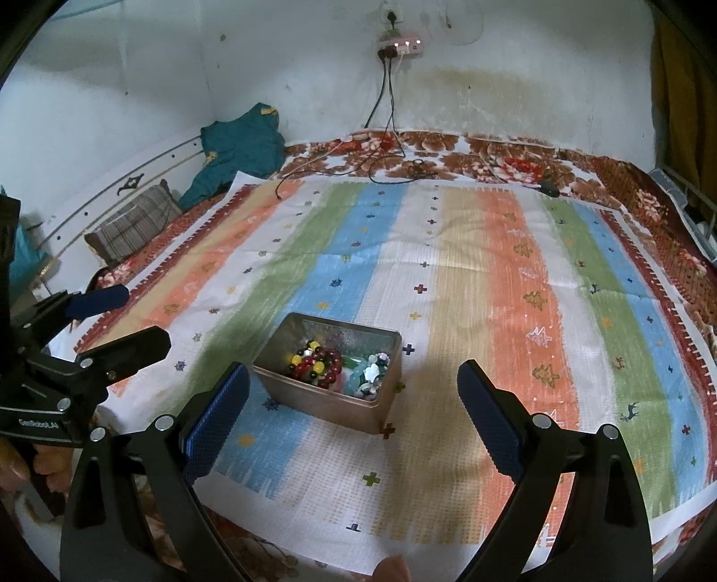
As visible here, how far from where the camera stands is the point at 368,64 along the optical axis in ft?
2.64

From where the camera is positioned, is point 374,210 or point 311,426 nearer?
point 311,426

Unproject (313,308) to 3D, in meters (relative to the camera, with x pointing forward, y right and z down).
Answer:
(0.425, -0.070, 0.024)

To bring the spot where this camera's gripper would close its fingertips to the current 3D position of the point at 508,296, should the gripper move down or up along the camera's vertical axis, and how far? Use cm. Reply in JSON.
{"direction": "up", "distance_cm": 3.1}

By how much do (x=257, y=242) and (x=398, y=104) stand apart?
2.600 feet

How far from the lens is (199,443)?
0.212ft

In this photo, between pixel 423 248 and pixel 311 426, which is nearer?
pixel 311 426

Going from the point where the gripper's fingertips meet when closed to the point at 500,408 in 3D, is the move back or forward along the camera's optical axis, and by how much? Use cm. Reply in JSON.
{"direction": "back", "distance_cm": 5.2}

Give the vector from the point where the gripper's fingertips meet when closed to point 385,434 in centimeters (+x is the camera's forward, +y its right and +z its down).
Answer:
(13.3, 2.7, 11.2)

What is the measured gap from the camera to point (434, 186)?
2.386 ft

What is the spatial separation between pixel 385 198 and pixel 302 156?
21.24 inches

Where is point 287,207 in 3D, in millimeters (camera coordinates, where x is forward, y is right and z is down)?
(721, -194, -235)

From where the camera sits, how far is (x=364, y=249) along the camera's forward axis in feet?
1.70

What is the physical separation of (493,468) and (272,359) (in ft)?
0.90

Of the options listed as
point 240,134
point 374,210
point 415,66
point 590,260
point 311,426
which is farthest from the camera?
point 240,134

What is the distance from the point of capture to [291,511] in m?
0.19

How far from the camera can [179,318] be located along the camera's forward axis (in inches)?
17.17

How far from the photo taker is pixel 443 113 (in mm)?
865

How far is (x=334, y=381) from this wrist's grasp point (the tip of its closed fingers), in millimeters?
195

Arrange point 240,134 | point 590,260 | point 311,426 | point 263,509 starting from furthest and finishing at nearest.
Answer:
point 240,134 → point 590,260 → point 311,426 → point 263,509

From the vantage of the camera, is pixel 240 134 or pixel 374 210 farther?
pixel 240 134

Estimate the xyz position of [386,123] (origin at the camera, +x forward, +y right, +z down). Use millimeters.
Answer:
(964, 112, -687)

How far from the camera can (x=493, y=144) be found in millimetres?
810

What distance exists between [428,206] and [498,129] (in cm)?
59.5

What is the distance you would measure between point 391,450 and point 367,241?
15.88 inches

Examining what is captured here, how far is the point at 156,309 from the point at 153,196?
600 mm

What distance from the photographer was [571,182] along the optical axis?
65.2 centimetres
